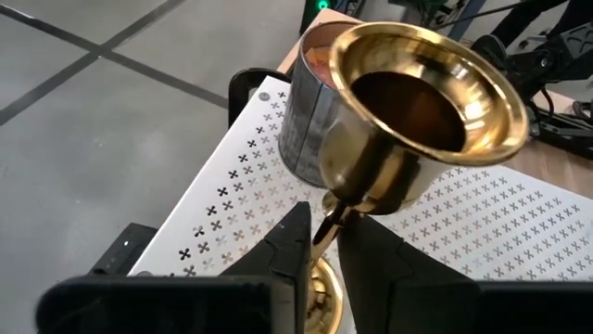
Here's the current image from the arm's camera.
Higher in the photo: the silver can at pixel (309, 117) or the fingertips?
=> The silver can at pixel (309, 117).
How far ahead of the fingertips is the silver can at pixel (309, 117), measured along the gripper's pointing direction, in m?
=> 0.087
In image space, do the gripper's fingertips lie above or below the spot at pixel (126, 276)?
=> Above.
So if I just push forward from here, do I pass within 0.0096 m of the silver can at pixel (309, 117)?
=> Nope.
